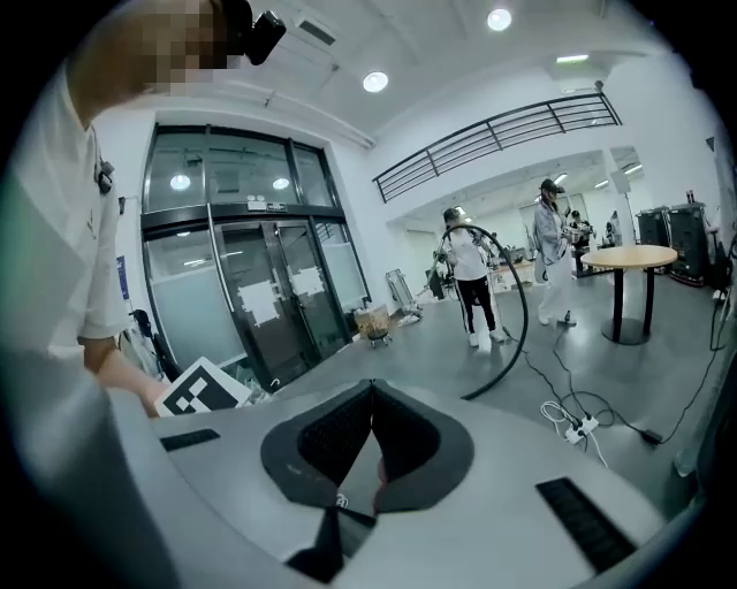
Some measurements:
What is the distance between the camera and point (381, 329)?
about 286 centimetres
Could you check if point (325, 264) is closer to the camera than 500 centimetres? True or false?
true
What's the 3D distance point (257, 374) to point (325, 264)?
about 203 centimetres
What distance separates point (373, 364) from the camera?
about 216 centimetres
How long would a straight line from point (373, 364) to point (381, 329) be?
about 78 centimetres
